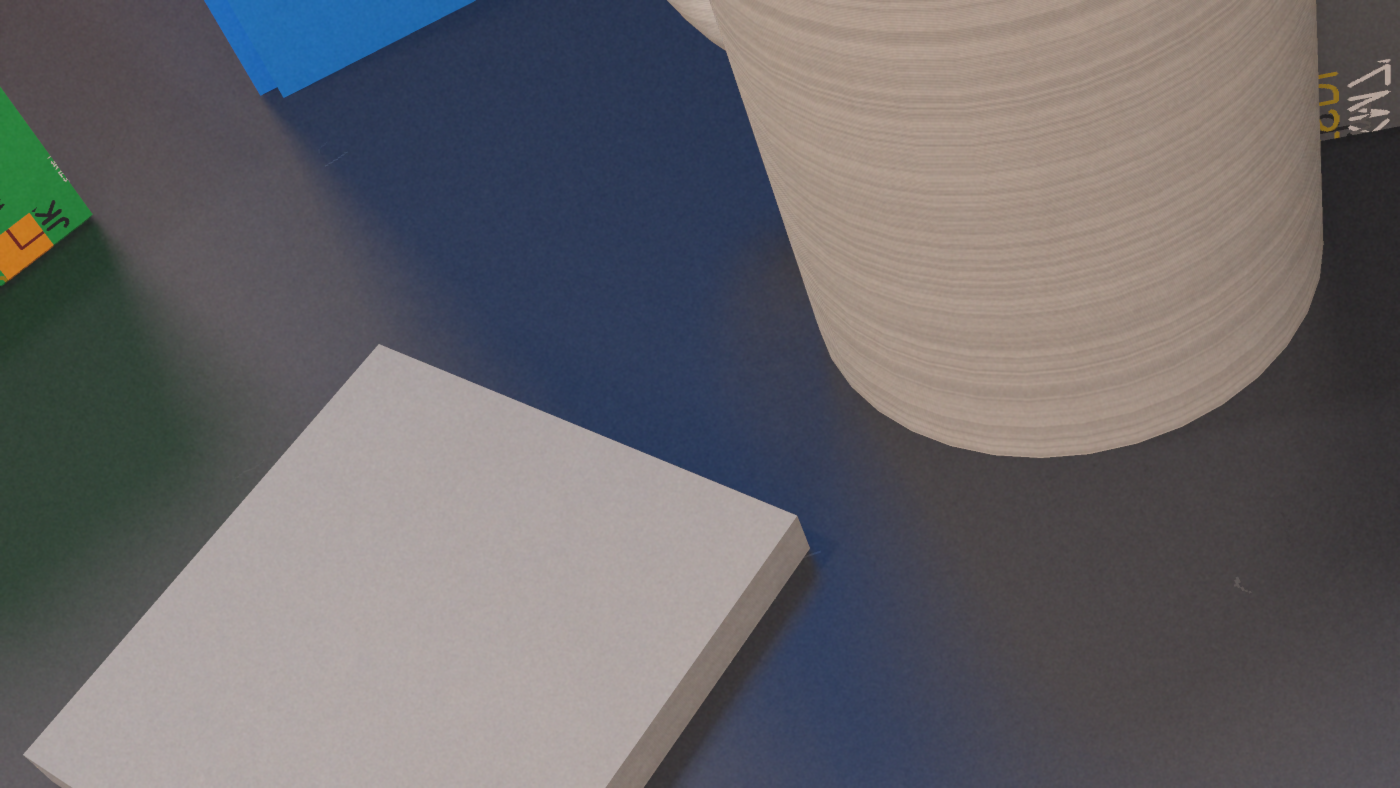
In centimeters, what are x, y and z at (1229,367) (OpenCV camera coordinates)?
(6.5, -0.3, 23.6)

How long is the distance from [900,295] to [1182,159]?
0.037 metres

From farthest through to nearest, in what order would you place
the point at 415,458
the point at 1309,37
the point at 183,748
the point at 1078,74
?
the point at 415,458
the point at 183,748
the point at 1309,37
the point at 1078,74

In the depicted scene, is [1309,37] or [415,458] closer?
[1309,37]

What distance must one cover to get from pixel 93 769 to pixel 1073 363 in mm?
132

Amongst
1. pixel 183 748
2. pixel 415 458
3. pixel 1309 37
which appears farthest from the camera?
pixel 415 458

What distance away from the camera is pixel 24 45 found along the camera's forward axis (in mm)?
365

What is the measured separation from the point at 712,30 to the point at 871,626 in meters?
0.090

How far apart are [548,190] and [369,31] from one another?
56 millimetres

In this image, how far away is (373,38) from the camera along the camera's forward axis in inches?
13.06

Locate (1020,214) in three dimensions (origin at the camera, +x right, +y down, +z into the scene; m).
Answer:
(0.035, -0.020, 0.208)

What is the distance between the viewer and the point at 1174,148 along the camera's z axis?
205 millimetres

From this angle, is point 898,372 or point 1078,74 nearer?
point 1078,74

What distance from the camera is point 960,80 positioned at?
0.636 feet

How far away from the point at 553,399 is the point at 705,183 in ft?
0.144

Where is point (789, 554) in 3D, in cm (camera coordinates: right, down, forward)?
(1.1, 2.0, 23.9)

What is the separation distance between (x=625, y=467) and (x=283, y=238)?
89mm

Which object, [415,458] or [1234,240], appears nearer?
[1234,240]

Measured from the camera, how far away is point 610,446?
0.829 feet

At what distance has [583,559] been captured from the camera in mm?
242

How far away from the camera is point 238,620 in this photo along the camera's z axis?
0.251 m

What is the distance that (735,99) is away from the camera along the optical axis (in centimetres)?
30.1

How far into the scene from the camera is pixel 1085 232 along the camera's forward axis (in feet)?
0.690
